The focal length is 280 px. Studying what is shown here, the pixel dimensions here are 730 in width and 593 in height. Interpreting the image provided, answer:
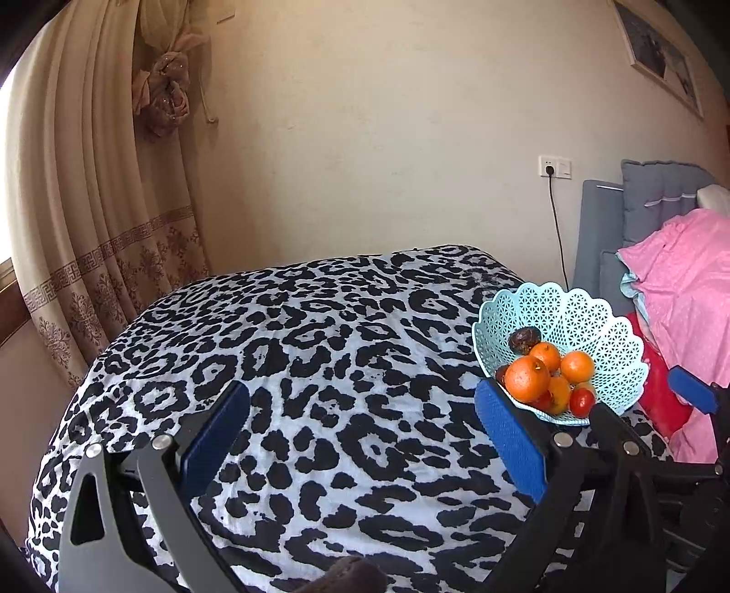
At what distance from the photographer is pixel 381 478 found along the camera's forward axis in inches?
7.99

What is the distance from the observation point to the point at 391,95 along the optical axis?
2.705 ft

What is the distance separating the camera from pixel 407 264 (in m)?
0.548

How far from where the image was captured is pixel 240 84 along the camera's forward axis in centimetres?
79.5

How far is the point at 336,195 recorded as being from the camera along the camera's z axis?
101.4cm

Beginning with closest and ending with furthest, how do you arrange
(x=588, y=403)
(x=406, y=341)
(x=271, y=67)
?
(x=588, y=403), (x=406, y=341), (x=271, y=67)

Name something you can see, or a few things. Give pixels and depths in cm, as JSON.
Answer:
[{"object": "leopard-print table", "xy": [320, 365], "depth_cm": 33.2}]

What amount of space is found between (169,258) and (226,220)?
1.004ft

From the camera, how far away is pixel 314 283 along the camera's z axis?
20.30 inches

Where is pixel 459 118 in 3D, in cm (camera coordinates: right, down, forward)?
(36.8, -68.8, 84.5)

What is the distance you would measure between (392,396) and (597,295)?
118.6 cm

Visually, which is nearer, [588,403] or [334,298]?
[588,403]

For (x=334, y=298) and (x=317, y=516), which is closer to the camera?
(x=317, y=516)

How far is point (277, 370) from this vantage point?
0.328 meters

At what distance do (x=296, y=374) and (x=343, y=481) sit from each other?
149 mm

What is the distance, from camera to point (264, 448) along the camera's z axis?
23.5cm

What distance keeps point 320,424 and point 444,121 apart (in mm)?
1053

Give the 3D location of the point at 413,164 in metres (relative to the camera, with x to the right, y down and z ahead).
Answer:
(0.193, -0.508, 0.945)
